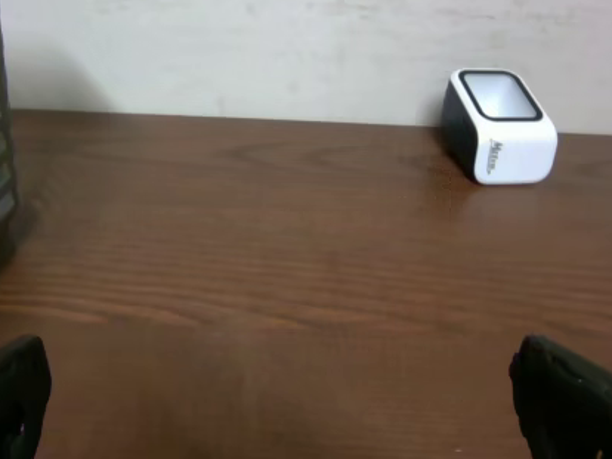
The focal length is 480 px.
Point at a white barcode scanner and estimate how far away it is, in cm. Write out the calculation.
Location: (498, 127)
Edges: (442, 126), (553, 126)
Apparent size = 553 - 442 = 111 px
Physical size: about 11.5 cm
Depth = focal length * physical size / apparent size = 480 * 11.5 / 111 = 49.7 cm
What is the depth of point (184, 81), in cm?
59.8
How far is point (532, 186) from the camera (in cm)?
50.4
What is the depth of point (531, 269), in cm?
38.8
